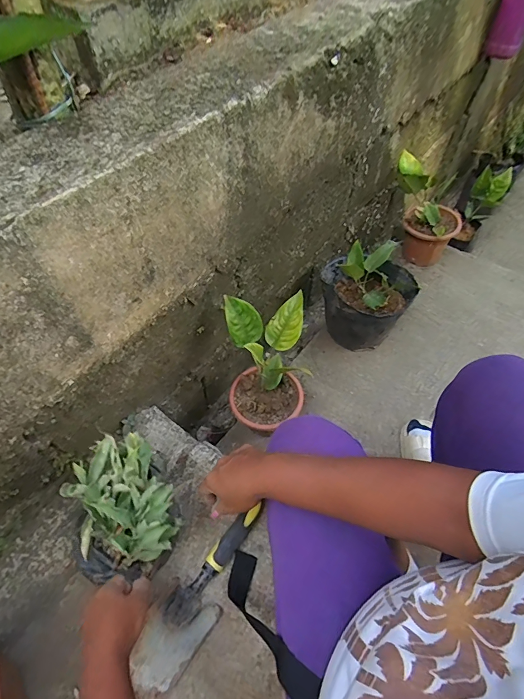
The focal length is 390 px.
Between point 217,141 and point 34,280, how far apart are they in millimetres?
277

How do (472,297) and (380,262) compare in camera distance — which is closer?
(380,262)

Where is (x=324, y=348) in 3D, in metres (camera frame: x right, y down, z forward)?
(0.158, -0.002, 0.983)

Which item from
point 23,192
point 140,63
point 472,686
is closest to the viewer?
point 472,686

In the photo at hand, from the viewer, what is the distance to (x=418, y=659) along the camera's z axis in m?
0.235

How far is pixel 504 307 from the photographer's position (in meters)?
1.042

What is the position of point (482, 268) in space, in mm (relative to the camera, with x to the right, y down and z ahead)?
(645, -236, 1141)

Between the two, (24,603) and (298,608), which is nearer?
(298,608)

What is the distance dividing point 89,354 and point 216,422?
1.474ft

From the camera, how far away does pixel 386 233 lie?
1.290m

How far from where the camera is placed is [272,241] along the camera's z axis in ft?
2.446

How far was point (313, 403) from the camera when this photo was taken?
0.898 m

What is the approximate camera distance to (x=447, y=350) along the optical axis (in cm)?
96.2

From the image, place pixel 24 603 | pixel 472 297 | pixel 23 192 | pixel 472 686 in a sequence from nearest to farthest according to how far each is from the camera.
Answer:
pixel 472 686 < pixel 23 192 < pixel 24 603 < pixel 472 297

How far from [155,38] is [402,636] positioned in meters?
1.061

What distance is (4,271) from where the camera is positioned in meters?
0.379

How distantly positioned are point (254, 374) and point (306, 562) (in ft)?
1.403

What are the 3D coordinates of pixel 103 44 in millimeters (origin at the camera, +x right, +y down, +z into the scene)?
(-304, -588, 751)

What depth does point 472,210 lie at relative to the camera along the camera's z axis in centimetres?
130.2

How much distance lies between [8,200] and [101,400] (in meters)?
0.309

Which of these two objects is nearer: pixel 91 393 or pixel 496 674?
pixel 496 674

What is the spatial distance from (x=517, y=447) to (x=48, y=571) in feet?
2.128

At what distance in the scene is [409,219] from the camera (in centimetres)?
104.6
